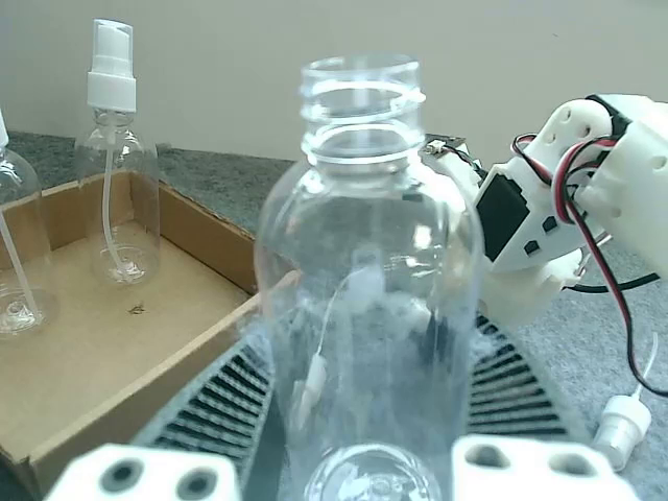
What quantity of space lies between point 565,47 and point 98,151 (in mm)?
420

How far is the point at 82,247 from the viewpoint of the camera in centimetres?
31.9

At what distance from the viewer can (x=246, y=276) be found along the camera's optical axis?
0.301 m

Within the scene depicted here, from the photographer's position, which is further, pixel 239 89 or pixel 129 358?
pixel 239 89

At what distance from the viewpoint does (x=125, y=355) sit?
257 mm

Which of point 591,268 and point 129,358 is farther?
point 591,268

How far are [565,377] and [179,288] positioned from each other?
254mm

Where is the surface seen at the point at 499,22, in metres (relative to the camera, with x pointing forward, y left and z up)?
(0.422, -0.147, 0.201)

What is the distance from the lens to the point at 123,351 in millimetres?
259

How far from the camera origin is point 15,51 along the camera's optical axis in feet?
1.221

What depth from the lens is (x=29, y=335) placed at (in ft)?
0.839

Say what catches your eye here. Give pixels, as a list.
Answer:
- uncapped clear bottle (366, 291)

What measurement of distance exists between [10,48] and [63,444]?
33.6 cm

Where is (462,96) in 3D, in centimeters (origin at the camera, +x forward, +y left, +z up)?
(45.7, -12.5, 14.7)

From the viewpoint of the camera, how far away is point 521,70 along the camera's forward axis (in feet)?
1.488

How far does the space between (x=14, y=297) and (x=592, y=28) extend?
1.670ft

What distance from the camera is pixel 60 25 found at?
14.45 inches

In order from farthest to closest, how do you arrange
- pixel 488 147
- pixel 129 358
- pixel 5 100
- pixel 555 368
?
pixel 488 147, pixel 5 100, pixel 555 368, pixel 129 358
